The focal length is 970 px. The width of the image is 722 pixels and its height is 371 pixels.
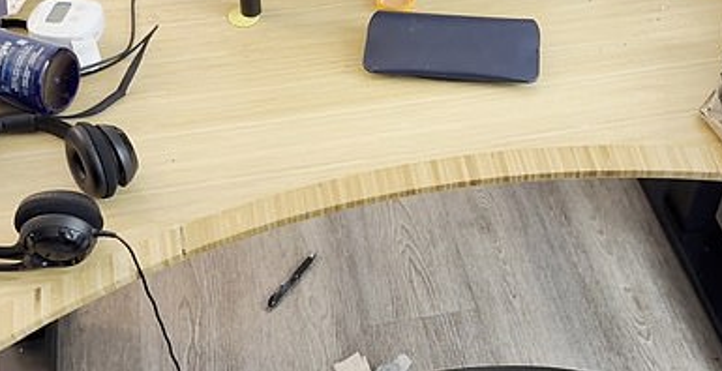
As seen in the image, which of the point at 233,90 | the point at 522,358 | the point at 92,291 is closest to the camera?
the point at 92,291

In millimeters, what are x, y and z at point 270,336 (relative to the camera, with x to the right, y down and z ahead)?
(-150, 252, 1627)

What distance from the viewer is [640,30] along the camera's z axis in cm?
104

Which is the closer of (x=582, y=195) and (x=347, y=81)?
(x=347, y=81)

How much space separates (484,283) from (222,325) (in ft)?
1.52

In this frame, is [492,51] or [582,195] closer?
[492,51]

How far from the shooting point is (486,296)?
169 cm

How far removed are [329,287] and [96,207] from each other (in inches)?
35.5

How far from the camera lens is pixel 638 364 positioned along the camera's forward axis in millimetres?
1586

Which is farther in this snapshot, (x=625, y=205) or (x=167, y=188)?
(x=625, y=205)

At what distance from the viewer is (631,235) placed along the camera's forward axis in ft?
5.83

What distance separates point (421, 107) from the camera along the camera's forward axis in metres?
0.96

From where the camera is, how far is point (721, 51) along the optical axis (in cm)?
102

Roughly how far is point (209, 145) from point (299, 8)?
0.75ft

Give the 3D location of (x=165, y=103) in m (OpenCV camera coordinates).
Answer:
(-0.19, -0.08, 0.96)

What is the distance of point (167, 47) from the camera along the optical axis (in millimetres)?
1023

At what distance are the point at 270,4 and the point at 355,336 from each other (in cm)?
72

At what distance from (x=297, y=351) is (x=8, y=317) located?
0.85m

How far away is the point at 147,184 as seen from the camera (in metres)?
0.89

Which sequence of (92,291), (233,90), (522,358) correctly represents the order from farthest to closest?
(522,358)
(233,90)
(92,291)

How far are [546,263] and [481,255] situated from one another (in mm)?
119

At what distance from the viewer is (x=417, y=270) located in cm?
173

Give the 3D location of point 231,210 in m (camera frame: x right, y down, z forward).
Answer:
(-0.12, 0.02, 0.87)
